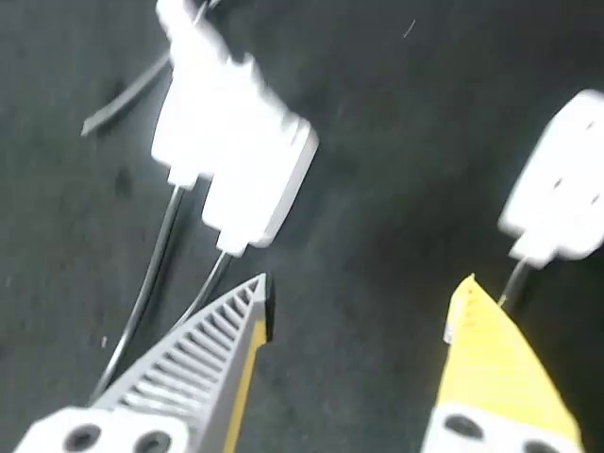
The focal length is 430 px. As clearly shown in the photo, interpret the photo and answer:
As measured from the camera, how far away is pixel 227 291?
0.18 metres

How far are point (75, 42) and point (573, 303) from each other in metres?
0.25

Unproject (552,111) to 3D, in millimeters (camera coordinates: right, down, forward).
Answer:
(96, -40, 159)

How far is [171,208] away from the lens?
19.0cm

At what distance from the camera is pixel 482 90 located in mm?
166

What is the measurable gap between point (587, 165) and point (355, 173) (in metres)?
0.08

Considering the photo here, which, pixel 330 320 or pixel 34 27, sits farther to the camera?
pixel 34 27

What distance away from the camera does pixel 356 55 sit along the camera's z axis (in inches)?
7.12

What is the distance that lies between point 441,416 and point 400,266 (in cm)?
9.2

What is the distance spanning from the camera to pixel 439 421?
0.243 feet

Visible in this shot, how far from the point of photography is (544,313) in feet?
0.49

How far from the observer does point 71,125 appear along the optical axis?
212 mm

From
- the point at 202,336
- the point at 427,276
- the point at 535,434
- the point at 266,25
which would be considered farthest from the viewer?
the point at 266,25

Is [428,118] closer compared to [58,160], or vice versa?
[428,118]

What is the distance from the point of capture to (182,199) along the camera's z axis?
0.19 m

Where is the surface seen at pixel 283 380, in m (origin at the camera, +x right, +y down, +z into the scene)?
(-0.003, 0.062, 0.168)

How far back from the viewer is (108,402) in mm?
80

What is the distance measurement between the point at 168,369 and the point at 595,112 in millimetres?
150

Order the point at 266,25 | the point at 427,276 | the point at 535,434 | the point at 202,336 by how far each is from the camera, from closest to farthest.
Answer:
the point at 535,434 → the point at 202,336 → the point at 427,276 → the point at 266,25

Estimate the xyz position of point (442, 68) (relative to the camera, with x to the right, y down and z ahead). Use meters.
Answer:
(0.060, -0.061, 0.171)

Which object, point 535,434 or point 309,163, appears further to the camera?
point 309,163

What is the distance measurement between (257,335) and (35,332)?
143mm

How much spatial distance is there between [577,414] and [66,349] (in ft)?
0.67
